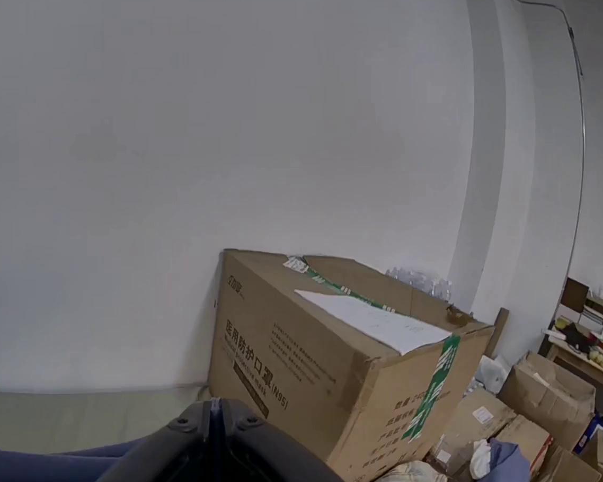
**Work out how far the point at (49,365) is from the camera's viewpoint. Give it in cm.**
62.4

**How far does the camera sit from the point at (18,296)? Give it in cm.**
55.2

**How far would I have to move to get from the point at (49,365) to the point at (205,280) in a straight line? Give it in cm.**
57.3

**Give the depth of the point at (205,280) relative to the camera. Give it in cm.**
86.9

**Can you tell me which is farther away, the point at (221,257) or the point at (374,452)?**
point at (221,257)

**How far is the point at (285,340) from me, looking through this camera? Give it in cm.**
57.6

**Distance from camera to the point at (387,460): does it exceed 30 cm? True or false?**
true

